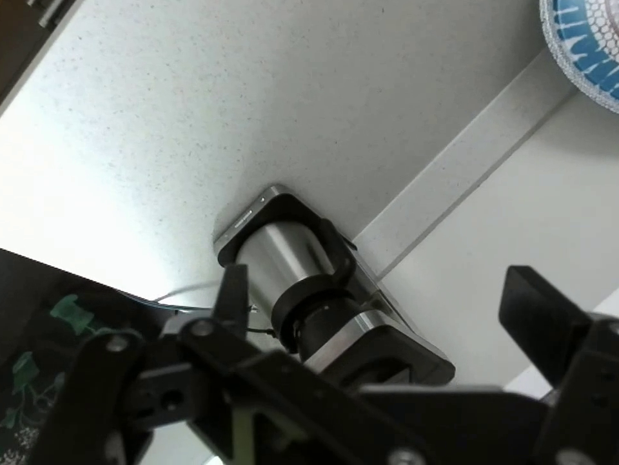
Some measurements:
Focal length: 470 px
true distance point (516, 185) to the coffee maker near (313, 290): 17.2 inches.
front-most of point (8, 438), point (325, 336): Point (325, 336).
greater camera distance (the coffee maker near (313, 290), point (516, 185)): Point (516, 185).
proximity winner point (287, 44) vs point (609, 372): Point (609, 372).
